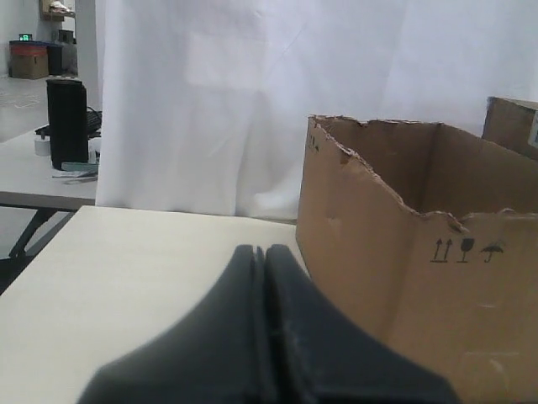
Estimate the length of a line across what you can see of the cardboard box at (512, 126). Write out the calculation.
Actual size ≈ 5.9 cm
Opposite edges: (510, 148), (515, 100)
Apparent size = √((515 - 510)² + (148 - 100)²) = 48 px
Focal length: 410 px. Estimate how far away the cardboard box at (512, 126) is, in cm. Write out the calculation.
Depth = focal length · actual size / apparent size = 410 · 5.9 / 48 = 50.4 cm
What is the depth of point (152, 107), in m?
0.602
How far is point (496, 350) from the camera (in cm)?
34.9
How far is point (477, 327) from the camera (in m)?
0.336
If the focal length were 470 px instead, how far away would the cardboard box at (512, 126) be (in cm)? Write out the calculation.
Depth = focal length · actual size / apparent size = 470 · 5.9 / 48 = 57.8 cm
